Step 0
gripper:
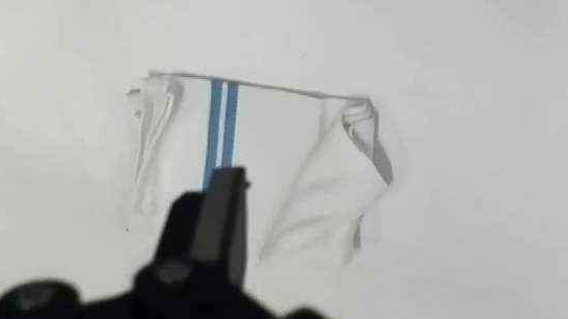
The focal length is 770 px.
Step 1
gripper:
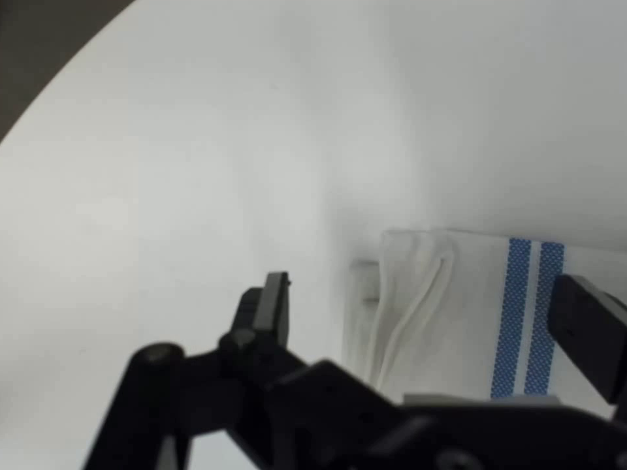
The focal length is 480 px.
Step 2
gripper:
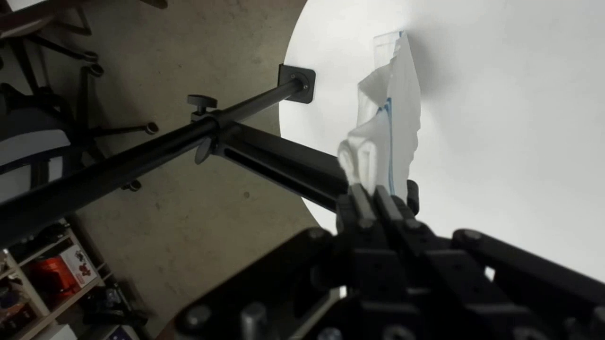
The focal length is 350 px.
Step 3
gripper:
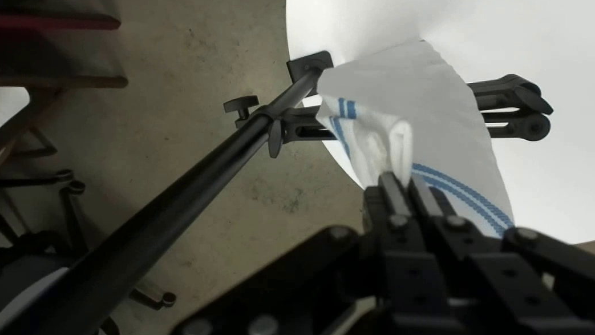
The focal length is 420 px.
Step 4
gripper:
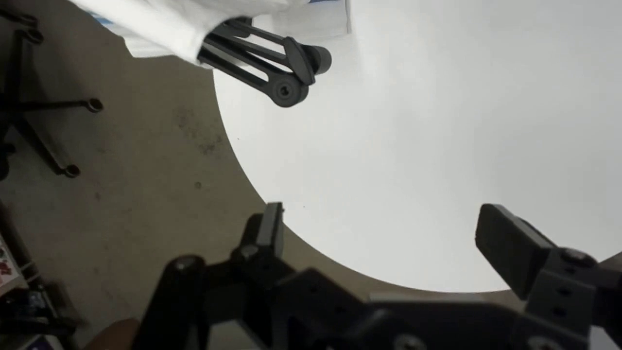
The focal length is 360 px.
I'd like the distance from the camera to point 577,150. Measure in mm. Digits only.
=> 615
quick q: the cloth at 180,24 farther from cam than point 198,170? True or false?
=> False
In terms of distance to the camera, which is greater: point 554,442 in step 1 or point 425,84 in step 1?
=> point 425,84 in step 1
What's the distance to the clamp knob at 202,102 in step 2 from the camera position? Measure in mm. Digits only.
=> 442
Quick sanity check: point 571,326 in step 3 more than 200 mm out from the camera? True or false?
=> False
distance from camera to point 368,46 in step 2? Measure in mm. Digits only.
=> 719
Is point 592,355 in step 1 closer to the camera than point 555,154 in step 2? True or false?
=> True
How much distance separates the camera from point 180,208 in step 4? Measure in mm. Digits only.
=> 1771
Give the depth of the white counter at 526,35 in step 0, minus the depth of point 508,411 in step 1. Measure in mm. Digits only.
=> 508
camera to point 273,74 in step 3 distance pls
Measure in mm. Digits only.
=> 1598
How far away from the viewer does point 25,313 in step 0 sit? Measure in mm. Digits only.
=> 107
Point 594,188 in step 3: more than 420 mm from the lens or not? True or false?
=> True
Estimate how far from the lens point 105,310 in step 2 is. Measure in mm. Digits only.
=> 2338
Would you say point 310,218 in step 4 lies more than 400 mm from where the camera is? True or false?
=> True
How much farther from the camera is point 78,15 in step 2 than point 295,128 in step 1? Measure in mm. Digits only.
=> 1532
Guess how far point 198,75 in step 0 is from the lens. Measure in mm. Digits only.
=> 666
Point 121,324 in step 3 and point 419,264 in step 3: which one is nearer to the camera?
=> point 419,264 in step 3
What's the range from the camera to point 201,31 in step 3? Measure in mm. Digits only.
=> 1596
